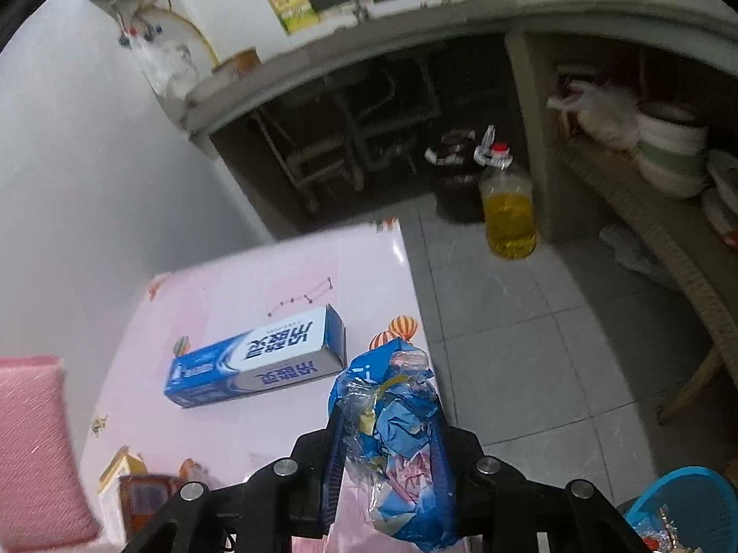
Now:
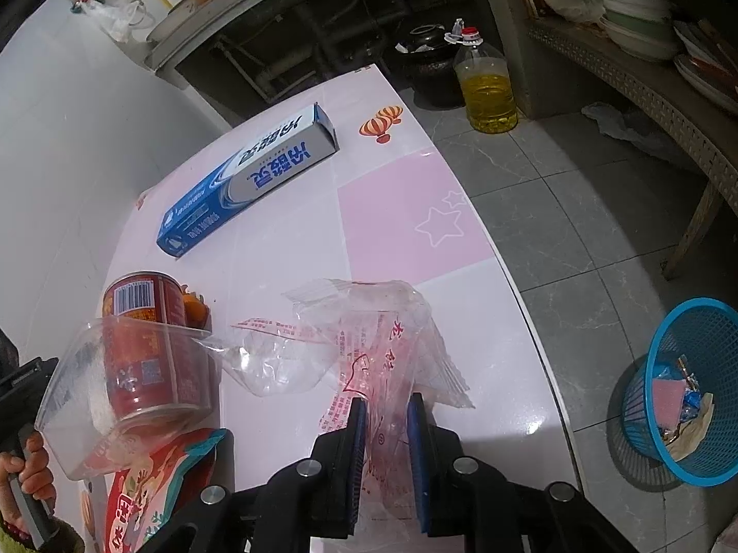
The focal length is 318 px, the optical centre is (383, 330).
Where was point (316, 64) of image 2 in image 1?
[346, 156]
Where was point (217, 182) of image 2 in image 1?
[225, 366]
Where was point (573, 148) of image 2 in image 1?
[586, 279]
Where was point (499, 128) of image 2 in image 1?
[516, 254]
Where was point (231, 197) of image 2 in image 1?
[238, 385]
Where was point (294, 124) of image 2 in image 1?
[303, 332]
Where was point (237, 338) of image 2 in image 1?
hidden
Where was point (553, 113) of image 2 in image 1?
[571, 237]
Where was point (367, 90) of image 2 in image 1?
[385, 272]
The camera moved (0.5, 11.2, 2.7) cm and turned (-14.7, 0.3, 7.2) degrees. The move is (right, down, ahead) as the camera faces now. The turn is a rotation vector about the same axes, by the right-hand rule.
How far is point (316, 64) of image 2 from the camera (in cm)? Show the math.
In image 1: (346, 156)
Lens distortion: too large to triangulate
Depth by eye ≈ 99.4 cm
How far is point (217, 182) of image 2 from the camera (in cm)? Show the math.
In image 1: (225, 366)
Lens distortion: too large to triangulate
Depth by eye ≈ 22.6 cm
